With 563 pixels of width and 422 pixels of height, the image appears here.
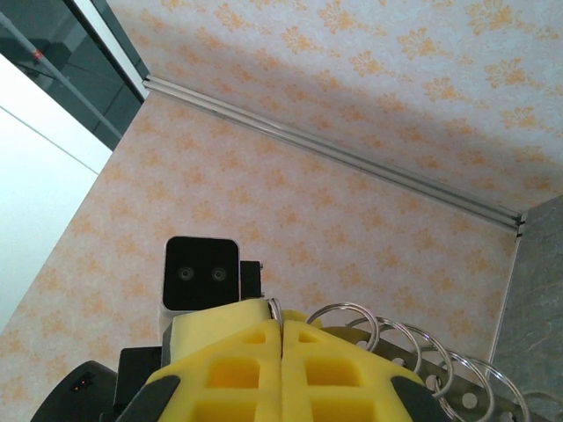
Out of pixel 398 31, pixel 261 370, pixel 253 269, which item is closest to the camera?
pixel 261 370

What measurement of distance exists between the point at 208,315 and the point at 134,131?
87.6 cm

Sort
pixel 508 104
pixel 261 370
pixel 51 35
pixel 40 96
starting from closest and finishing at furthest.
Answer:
pixel 261 370
pixel 508 104
pixel 40 96
pixel 51 35

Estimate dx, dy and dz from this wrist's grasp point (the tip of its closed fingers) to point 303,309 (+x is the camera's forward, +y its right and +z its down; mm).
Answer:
(647, 38, 182)

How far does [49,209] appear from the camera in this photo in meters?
2.12

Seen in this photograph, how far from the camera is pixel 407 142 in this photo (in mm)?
700

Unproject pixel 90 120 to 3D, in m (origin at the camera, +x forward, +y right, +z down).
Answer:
(2.566, -1.466, -0.663)

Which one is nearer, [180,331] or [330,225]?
[180,331]

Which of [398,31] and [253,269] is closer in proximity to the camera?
[253,269]

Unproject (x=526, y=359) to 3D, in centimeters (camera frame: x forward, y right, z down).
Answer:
(53.3, 37.8, 23.6)

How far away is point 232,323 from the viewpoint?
4.08 inches

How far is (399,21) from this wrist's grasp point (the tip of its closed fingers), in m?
0.49

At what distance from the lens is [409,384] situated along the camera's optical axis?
61 millimetres

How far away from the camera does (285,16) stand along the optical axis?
530 millimetres

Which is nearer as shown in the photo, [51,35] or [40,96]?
[40,96]

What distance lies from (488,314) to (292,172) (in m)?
0.53

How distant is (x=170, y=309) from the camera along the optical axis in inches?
6.88

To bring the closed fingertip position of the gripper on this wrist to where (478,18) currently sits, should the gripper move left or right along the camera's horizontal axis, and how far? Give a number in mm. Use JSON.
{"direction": "right", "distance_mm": 232}

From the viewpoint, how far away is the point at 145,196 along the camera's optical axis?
82.3 cm

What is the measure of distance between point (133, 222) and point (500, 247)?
2.764 ft

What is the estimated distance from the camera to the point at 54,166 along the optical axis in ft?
6.79

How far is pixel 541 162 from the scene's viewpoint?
22.95 inches

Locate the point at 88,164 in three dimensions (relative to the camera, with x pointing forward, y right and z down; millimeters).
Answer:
(2366, -1363, -300)

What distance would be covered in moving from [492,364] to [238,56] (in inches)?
29.25

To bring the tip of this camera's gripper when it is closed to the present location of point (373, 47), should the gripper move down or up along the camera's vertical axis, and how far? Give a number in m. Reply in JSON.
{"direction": "up", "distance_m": 0.278}

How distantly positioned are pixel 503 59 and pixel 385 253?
0.45 meters

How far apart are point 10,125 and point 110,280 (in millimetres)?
1505
